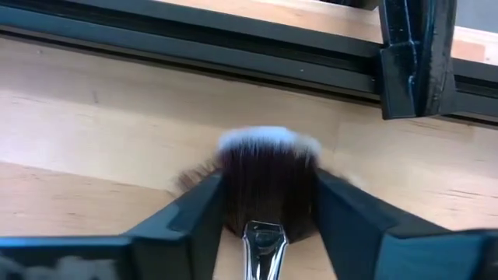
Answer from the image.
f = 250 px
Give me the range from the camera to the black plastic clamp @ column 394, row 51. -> 7.2 centimeters
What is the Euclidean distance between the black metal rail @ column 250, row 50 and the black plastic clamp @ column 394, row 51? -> 4.2 centimeters
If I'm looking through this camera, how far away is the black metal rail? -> 8.2 centimeters
